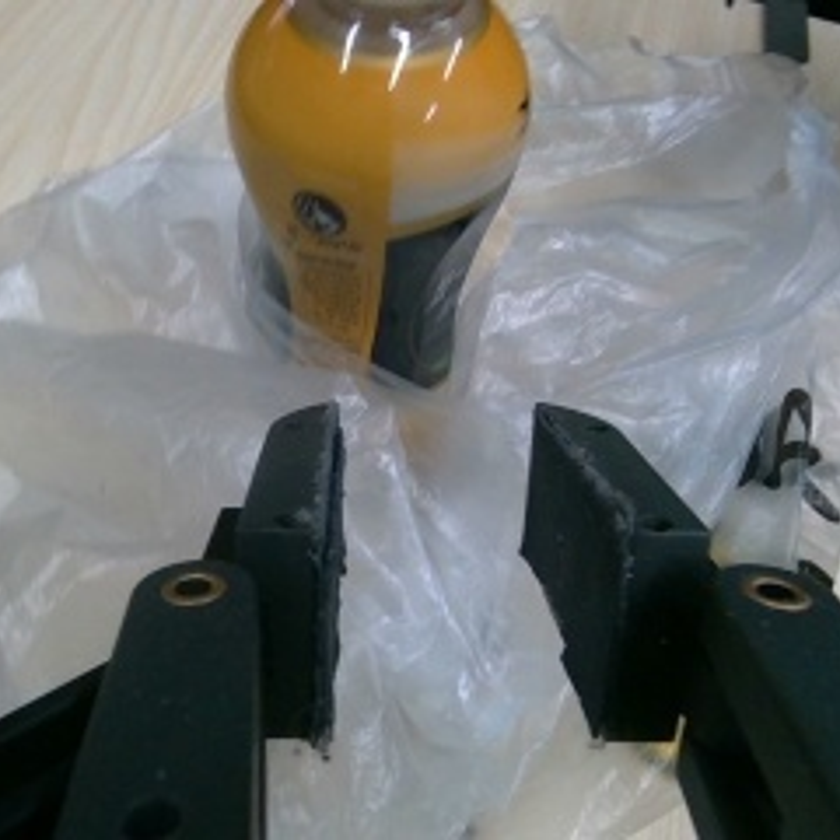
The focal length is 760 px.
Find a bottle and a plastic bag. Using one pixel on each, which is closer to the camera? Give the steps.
Bottle: at (379, 85), depth ≈ 12.6 cm
Plastic bag: at (684, 288), depth ≈ 19.9 cm
Compare the depths: 12.6 < 19.9
Answer: bottle
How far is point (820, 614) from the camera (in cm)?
6.6
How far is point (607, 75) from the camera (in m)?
0.301
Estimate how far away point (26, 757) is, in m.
0.062
